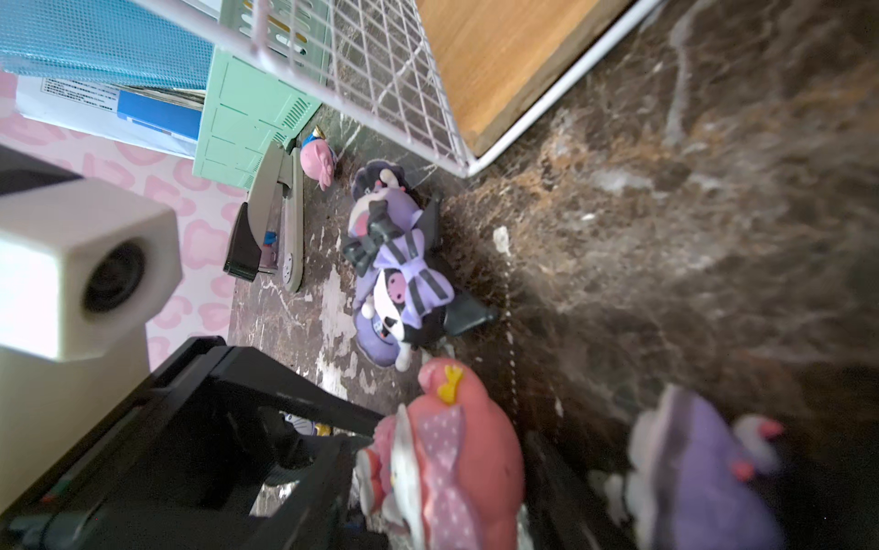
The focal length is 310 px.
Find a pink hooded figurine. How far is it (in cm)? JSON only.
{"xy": [318, 159], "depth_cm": 23.3}
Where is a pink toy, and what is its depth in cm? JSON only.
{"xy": [441, 470], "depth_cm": 7.7}
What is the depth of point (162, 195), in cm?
56.4
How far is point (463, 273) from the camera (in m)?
0.131
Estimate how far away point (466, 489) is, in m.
0.076
